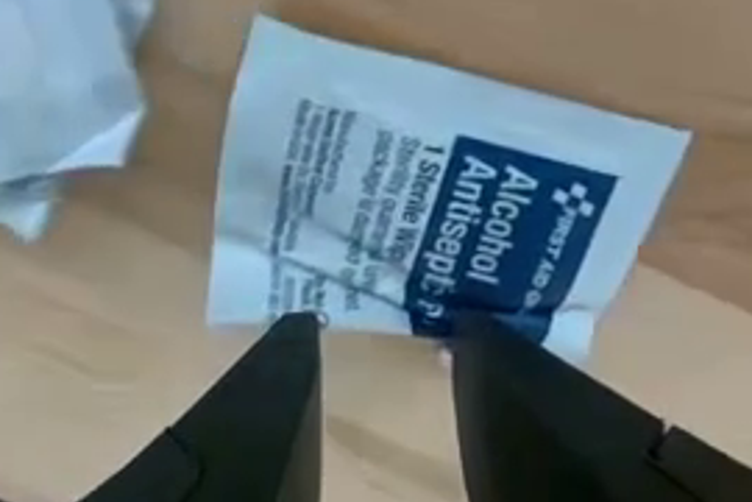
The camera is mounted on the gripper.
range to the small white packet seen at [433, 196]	0.107 metres
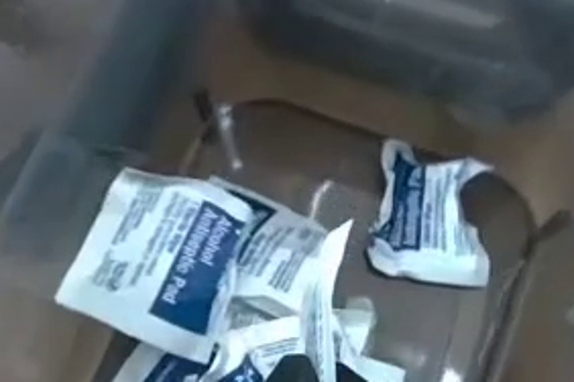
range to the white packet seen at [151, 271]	0.186 metres
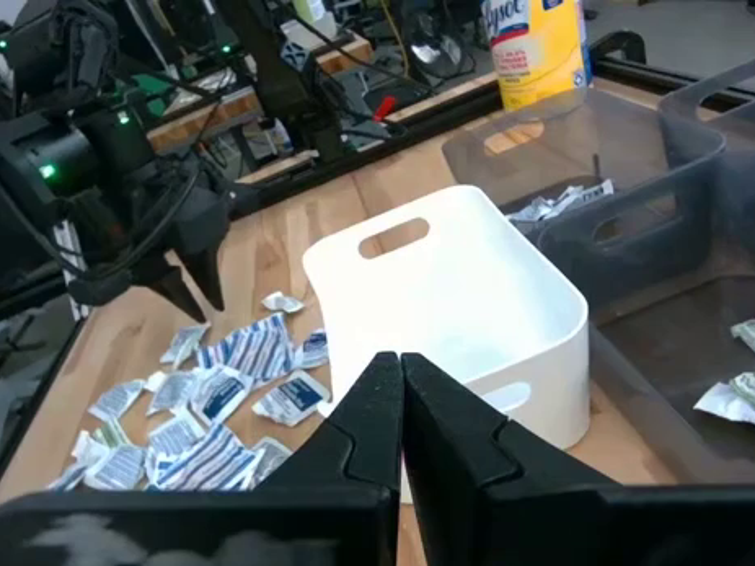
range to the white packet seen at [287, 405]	0.386 metres
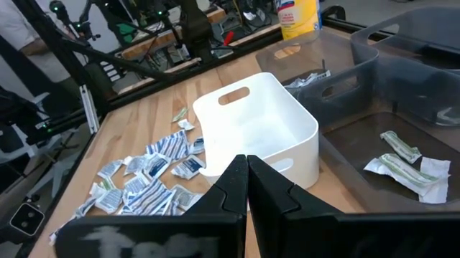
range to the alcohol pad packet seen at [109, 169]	0.469 metres
